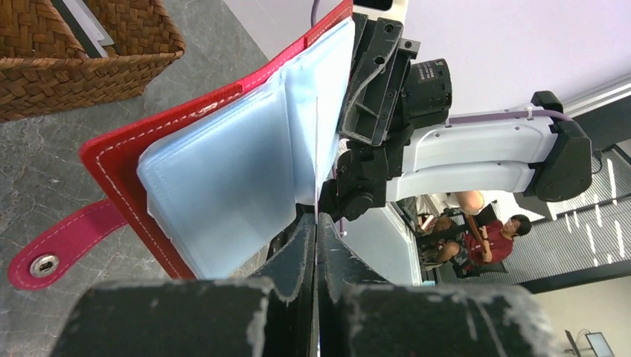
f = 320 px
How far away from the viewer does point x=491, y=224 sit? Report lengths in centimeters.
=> 315.2
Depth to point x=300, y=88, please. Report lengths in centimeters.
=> 13.2
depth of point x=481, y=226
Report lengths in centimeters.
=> 321.3
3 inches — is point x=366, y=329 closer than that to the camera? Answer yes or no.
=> yes
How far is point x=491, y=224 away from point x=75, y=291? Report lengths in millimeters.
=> 3485
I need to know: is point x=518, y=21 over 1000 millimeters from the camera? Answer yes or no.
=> no
